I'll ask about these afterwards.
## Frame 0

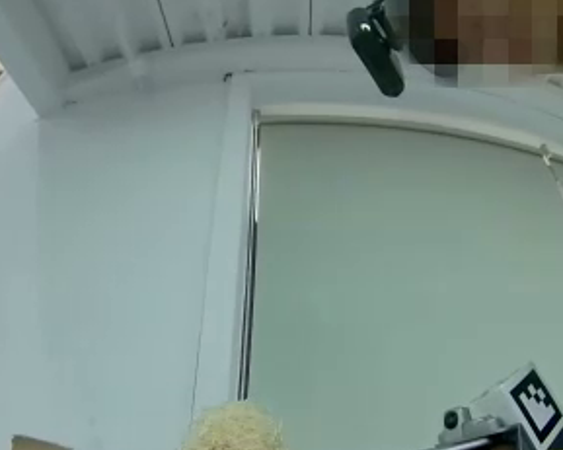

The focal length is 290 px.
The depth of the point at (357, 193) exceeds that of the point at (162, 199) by 11.9 inches.
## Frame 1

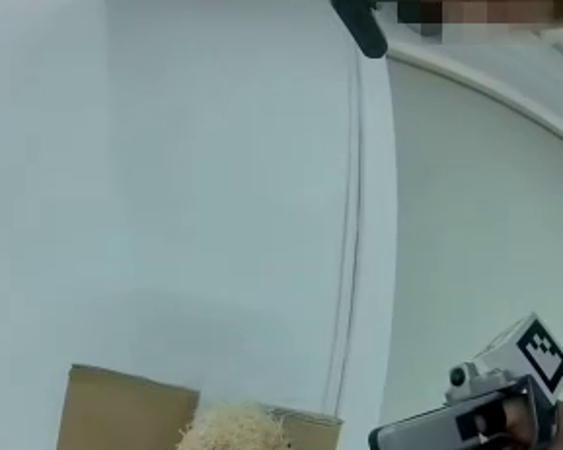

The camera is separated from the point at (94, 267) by 25.0 inches.
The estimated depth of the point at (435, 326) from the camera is 36.8 inches.
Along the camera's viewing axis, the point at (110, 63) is 39.3 inches out.
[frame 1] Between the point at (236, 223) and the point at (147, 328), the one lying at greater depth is the point at (236, 223).
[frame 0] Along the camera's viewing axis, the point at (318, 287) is 44.7 inches out.
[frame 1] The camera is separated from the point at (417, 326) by 36.4 inches.
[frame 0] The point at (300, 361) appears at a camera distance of 37.9 inches.
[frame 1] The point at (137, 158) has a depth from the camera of 31.5 inches.
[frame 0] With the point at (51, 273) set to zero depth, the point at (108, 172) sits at 12.1 inches.
